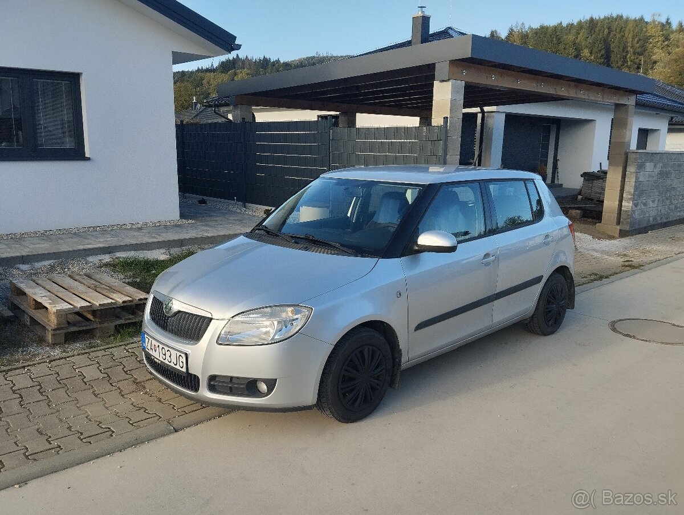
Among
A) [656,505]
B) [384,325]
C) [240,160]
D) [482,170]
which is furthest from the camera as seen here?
[240,160]

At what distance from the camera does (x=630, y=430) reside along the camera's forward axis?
12.6 feet

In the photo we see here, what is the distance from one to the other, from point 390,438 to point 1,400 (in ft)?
9.06

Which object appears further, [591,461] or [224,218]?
[224,218]

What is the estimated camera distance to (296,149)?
11844mm

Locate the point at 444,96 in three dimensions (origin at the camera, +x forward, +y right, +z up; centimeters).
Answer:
(851, 156, 243)

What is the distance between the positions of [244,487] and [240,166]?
11231 millimetres

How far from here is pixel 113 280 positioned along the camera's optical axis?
5844 mm

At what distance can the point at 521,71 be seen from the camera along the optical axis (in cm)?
941

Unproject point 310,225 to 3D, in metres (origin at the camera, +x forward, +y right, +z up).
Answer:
(4.64, -0.26, 0.26)

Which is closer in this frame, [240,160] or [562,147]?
[240,160]

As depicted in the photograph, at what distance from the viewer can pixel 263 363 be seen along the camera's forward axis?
3.38 meters

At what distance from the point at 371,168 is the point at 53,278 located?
11.5ft

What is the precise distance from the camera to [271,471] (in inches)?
129

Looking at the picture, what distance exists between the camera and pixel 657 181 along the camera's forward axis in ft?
41.6

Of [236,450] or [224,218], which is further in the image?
[224,218]

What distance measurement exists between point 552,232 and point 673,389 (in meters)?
1.76

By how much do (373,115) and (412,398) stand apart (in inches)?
666

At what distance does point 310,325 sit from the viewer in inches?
135

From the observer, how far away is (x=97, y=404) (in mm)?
4008

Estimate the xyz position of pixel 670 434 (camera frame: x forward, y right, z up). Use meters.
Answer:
(3.81, 2.23, -1.20)

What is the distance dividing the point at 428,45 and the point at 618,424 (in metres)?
6.28

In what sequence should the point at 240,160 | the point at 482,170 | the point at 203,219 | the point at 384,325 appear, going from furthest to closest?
the point at 240,160, the point at 203,219, the point at 482,170, the point at 384,325
